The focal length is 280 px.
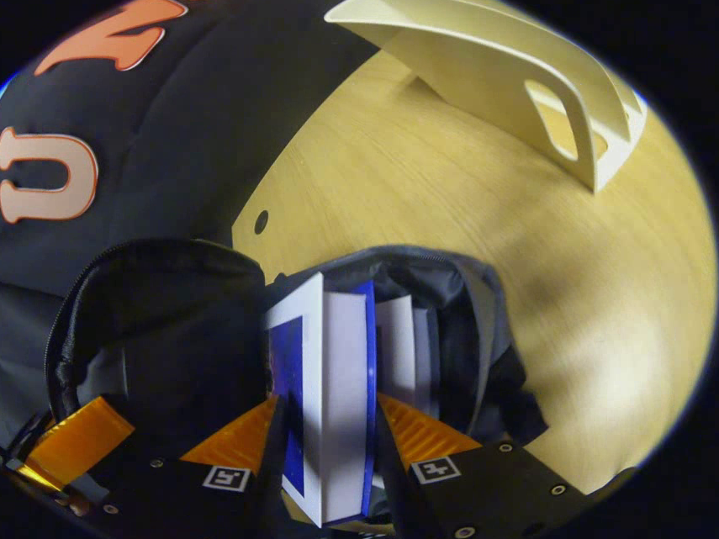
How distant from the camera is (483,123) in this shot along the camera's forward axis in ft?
0.69

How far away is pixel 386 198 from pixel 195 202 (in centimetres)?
51.1

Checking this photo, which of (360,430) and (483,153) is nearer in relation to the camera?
(360,430)

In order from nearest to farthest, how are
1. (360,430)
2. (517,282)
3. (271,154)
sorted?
1. (360,430)
2. (517,282)
3. (271,154)

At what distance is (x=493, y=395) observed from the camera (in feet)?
0.46

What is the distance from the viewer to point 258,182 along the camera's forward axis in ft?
1.97

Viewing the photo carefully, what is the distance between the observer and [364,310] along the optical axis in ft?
0.41

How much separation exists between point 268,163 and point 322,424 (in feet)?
2.02

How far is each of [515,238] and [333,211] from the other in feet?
0.79

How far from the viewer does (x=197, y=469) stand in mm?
50

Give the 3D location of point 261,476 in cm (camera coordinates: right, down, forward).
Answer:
(-2.9, 7.8, 5.9)

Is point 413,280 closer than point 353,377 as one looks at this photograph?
No

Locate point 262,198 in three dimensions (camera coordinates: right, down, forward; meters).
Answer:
(-0.213, -0.188, 0.563)

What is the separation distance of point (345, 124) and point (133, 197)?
0.50 m

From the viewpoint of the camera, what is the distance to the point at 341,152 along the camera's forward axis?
37.3cm

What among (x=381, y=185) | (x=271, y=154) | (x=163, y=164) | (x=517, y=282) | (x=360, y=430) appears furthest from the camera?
(x=271, y=154)

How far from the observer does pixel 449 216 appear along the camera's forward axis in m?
0.23

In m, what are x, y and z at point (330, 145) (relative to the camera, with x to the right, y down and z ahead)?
(-0.039, -0.232, 0.402)

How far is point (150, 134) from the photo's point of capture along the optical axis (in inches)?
13.40

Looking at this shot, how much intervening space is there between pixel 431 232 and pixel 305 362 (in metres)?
0.17

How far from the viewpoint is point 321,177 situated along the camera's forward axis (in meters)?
0.40

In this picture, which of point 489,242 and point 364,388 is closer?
point 364,388

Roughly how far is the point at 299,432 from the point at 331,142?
1.455 ft
